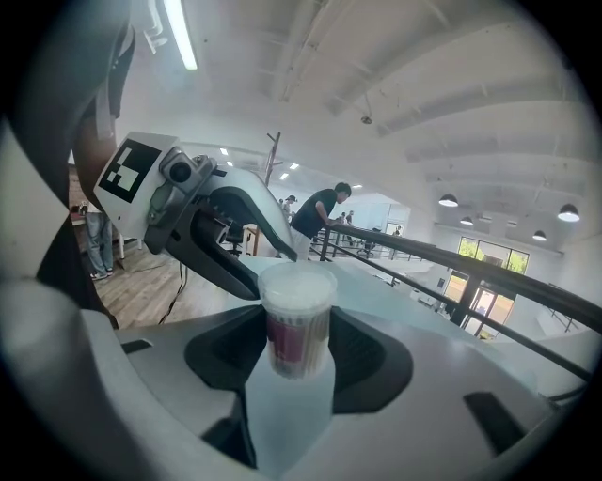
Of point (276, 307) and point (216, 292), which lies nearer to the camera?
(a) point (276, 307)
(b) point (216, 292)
(a)
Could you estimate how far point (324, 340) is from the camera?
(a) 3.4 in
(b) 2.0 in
(a)
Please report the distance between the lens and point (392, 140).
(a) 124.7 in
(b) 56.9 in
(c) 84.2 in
(a)
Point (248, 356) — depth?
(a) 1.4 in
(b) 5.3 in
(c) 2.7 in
(c)
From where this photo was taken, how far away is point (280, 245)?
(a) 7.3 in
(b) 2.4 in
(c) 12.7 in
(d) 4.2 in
(d)
